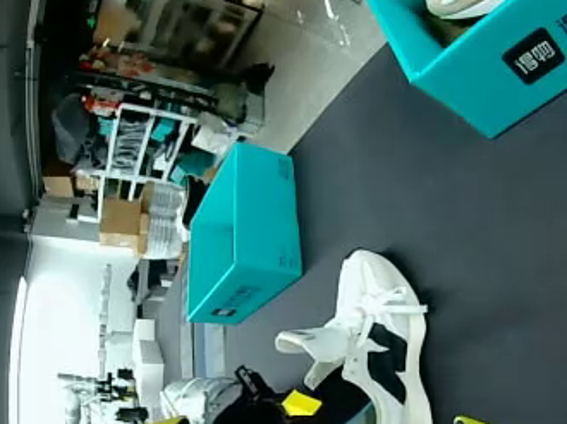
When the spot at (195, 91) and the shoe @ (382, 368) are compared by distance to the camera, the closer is the shoe @ (382, 368).
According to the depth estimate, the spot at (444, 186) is 42 cm from the camera.
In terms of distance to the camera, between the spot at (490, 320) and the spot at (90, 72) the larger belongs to the spot at (90, 72).
